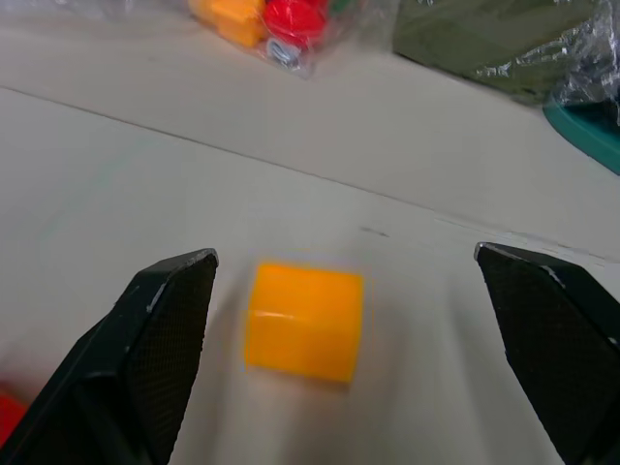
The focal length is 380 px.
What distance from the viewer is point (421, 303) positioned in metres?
0.13

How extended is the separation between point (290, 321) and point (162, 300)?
0.04m

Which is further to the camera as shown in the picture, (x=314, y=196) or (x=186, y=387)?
(x=314, y=196)

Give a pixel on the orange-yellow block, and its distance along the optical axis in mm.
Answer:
(302, 321), 99 mm

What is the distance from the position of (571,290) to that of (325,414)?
7.0 centimetres

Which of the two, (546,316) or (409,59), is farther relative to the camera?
(409,59)

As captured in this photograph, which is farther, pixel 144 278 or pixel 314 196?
pixel 314 196

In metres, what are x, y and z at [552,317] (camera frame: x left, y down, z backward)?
(-0.045, 0.016, -0.070)

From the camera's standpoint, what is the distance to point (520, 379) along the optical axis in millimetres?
80

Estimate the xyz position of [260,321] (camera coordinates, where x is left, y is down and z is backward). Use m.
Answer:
(0.013, 0.024, -0.100)

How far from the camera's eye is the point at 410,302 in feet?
0.43

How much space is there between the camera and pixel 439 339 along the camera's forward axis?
124 millimetres

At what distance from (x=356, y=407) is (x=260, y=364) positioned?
0.099ft

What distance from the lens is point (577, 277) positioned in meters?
0.07

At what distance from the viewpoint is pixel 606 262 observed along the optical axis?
169 mm

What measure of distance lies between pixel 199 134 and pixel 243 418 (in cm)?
13.7

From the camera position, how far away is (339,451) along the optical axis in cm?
9.9

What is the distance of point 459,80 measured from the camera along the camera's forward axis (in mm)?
295
